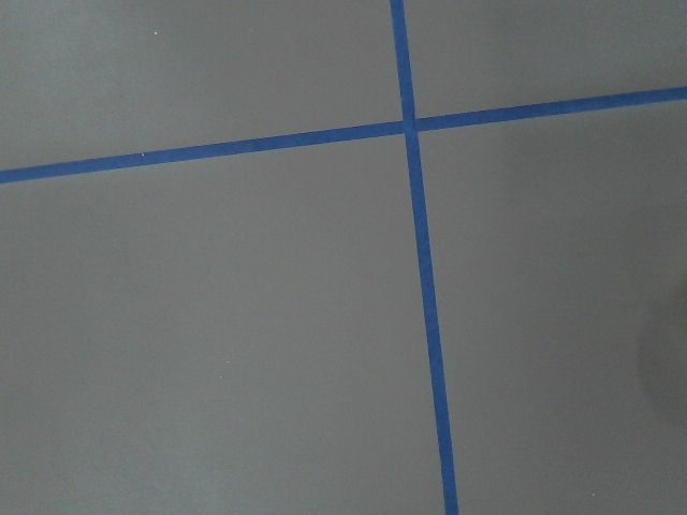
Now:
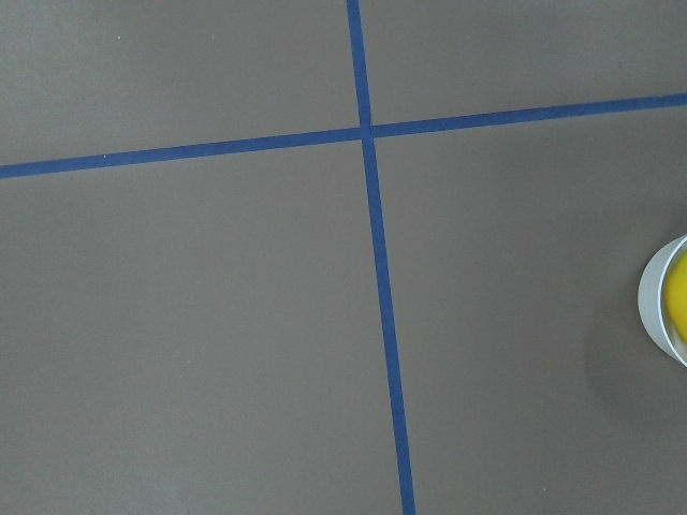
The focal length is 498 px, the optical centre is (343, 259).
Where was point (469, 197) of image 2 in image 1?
[518, 193]
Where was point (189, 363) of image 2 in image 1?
[229, 363]
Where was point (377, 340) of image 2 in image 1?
[420, 341]
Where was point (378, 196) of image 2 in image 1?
[421, 193]
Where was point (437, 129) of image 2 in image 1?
[484, 121]
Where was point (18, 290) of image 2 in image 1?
[60, 289]
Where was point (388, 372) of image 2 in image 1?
[431, 375]
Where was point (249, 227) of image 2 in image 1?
[289, 226]
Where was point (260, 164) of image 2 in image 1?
[299, 161]
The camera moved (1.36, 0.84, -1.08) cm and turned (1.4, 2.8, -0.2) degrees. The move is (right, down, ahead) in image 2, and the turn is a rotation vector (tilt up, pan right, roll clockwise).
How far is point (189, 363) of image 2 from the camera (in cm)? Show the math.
Same point in image 1: (229, 363)
Lens distortion: small
Without the rotation = (229, 363) rotated by (-1.4, -2.8, 0.2) degrees = (202, 377)
Disparity in y = 377 - 363 = 14 px
Pixels from centre = 377 - 259 = 118 px
Depth = (focal length * move down - pixels from centre * move ahead) / disparity = (498 * 0.84 - 118 * (-1.08)) / 14 = (418.32 - (-127.44)) / 14 = 545.76 / 14 = 39.0 cm
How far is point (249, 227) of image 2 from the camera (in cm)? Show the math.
Same point in image 1: (289, 226)
Lens distortion: small
Without the rotation = (289, 226) rotated by (-1.4, -2.8, 0.2) degrees = (264, 238)
Disparity in x = 264 - 249 = 15 px
Pixels from centre = 264 - 343 = -79 px
Depth = (focal length * move right - pixels from centre * move ahead) / disparity = (498 * 1.36 - (-79) * (-1.08)) / 15 = (677.28 - 85.32) / 15 = 591.96 / 15 = 39.5 cm
